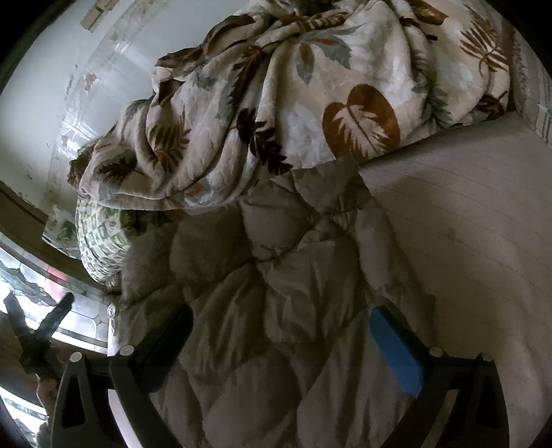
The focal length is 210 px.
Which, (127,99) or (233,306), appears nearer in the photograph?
(233,306)

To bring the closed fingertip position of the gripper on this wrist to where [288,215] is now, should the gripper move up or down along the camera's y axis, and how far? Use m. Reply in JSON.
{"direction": "up", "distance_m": 0.058}

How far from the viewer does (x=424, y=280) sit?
190mm

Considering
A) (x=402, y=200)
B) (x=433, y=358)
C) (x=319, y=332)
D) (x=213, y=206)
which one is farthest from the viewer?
(x=213, y=206)

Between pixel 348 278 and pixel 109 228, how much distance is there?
448mm

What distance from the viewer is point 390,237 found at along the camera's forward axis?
167 mm

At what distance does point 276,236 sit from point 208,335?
0.104 metres

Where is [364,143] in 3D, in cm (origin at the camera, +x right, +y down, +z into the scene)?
(11.5, -13.0, 25.0)

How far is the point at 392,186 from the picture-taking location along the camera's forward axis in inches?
10.34

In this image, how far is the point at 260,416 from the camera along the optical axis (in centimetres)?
11.9

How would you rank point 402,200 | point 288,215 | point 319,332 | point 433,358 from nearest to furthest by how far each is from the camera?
point 433,358
point 319,332
point 288,215
point 402,200

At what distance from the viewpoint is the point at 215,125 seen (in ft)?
0.884

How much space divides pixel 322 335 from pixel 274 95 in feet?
0.928

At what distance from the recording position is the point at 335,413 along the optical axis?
0.107m

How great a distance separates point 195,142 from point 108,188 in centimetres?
20.0

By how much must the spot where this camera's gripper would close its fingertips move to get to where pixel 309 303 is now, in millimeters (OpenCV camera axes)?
(22, 12, 25)

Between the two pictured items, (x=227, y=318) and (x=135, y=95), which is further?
(x=135, y=95)

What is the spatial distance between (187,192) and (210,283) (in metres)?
0.213

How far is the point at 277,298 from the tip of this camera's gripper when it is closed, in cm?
4.0

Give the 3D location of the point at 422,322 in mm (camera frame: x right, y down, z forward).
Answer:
(104, 60, 120)

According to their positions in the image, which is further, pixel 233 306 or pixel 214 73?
pixel 214 73

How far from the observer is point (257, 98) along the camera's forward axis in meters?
0.249

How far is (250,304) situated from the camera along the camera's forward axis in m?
0.170

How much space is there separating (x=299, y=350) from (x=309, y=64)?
12.73 inches

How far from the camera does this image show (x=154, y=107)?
320 mm

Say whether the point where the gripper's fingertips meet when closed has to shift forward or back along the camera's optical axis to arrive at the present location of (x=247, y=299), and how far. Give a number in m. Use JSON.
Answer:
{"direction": "forward", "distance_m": 0.043}

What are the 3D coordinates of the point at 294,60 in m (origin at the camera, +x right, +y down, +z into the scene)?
(0.021, -0.243, 0.212)
